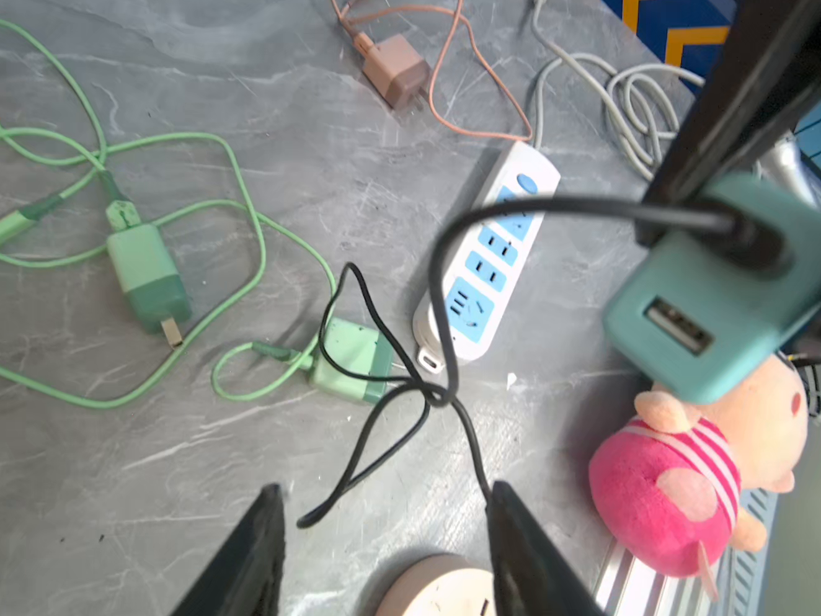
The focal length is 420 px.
whats the distance to the pink plug @ (394, 72) from the gripper fingers
Give it in mm. Roughly is fine.
315
